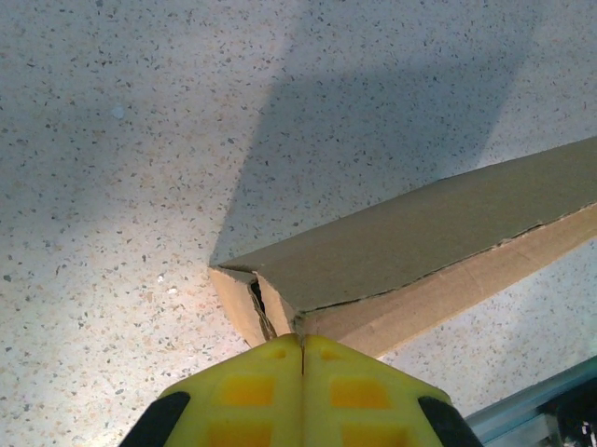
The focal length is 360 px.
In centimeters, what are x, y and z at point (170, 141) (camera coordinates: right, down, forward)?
(-8.5, -5.4, 23.9)

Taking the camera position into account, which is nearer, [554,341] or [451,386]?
[451,386]

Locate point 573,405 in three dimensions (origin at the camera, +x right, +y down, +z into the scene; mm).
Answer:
(258, 171, 337)

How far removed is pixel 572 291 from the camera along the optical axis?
355 mm

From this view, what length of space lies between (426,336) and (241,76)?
24.8 centimetres

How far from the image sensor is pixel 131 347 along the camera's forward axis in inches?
8.83

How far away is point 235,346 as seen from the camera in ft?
0.80

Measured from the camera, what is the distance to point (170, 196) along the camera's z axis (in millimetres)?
237

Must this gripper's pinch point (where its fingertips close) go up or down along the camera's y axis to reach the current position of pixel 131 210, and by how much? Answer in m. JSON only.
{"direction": "up", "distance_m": 0.042}

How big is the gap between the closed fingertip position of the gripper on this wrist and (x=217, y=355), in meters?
0.17

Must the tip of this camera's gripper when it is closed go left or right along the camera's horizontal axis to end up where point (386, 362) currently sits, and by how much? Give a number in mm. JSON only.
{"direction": "right", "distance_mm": 67}

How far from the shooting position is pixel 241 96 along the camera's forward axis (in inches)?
10.10

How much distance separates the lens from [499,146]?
334 millimetres

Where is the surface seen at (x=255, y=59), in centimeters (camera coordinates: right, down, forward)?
(-3.1, -11.9, 26.2)

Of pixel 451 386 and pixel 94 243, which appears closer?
pixel 94 243

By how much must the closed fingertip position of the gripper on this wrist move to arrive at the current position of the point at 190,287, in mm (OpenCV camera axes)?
(-72, 8, 145)

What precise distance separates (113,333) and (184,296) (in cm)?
4.7

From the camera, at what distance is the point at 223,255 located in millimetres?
246

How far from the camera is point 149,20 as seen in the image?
239 mm

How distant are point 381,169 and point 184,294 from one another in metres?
0.18

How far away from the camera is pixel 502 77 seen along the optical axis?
1.118ft

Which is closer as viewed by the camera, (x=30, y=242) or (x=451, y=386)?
(x=30, y=242)

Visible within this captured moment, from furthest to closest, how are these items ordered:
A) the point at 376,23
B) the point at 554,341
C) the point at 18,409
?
1. the point at 554,341
2. the point at 376,23
3. the point at 18,409

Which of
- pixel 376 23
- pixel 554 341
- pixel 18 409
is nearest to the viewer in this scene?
pixel 18 409

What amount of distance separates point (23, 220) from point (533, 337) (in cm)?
41.3

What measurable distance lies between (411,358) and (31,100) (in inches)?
12.55

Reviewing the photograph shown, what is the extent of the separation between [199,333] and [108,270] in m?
0.07
